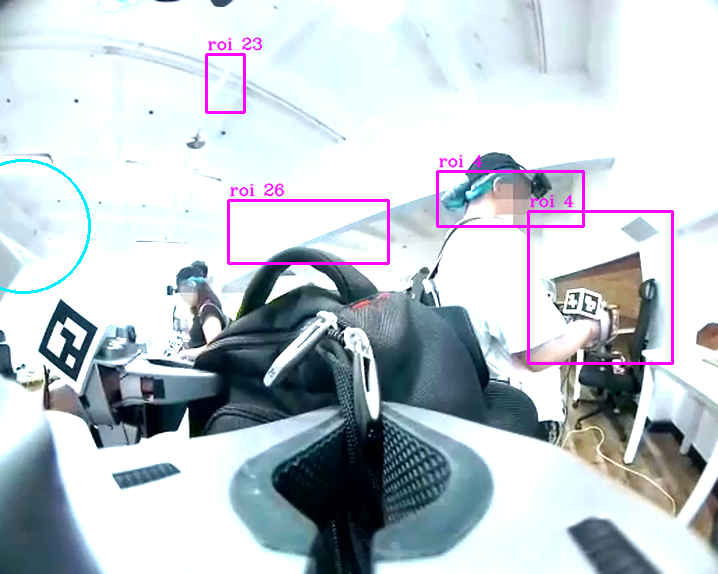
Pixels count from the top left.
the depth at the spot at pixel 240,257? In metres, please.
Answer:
About 4.79 meters from the camera.
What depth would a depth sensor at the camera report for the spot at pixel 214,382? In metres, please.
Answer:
0.17 meters, roughly.
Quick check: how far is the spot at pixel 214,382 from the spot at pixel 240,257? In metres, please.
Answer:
Best guess: 5.45 meters.
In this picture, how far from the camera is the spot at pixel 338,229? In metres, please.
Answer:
Roughly 2.72 meters.
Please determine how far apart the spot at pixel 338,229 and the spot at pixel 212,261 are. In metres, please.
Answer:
~4.76 meters
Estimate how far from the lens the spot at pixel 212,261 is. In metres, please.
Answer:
5.40 meters or so.
